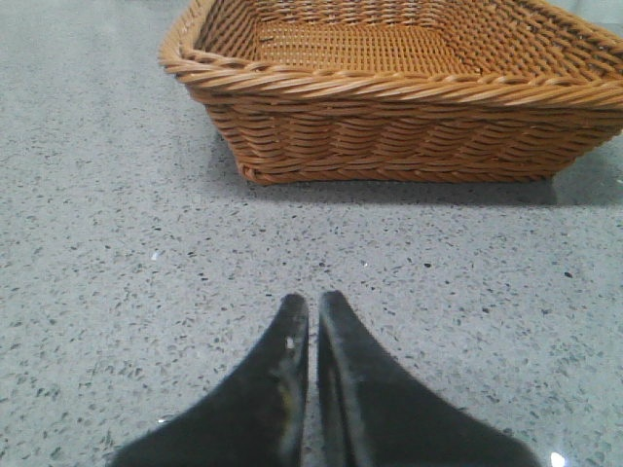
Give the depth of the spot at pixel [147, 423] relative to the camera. 139 millimeters
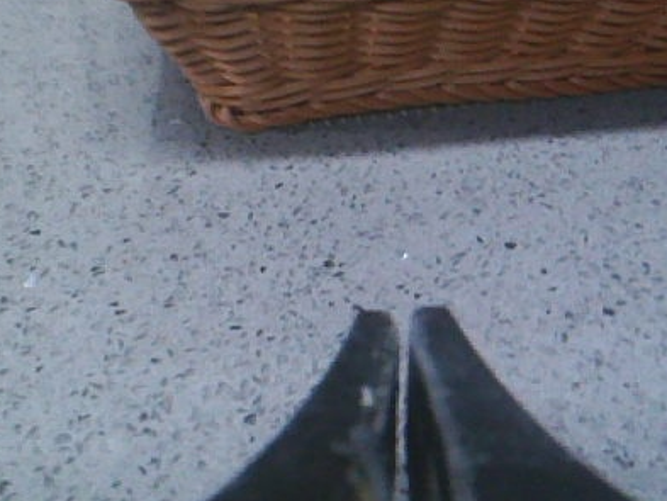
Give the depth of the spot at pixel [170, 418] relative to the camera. 171 millimeters
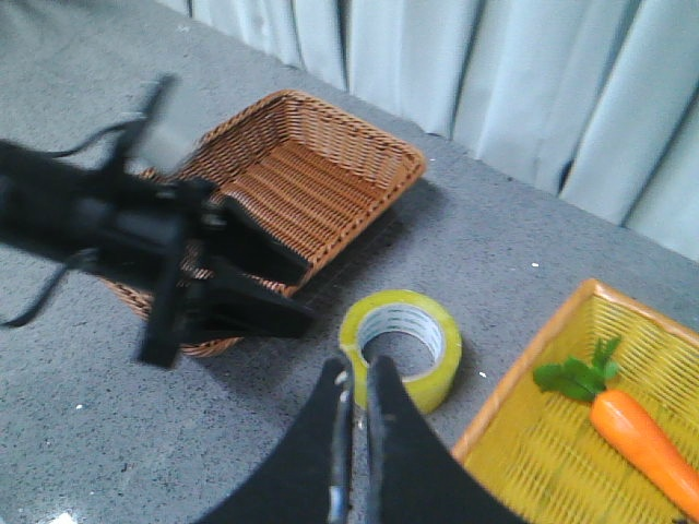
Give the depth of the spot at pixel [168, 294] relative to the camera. 264 millimeters
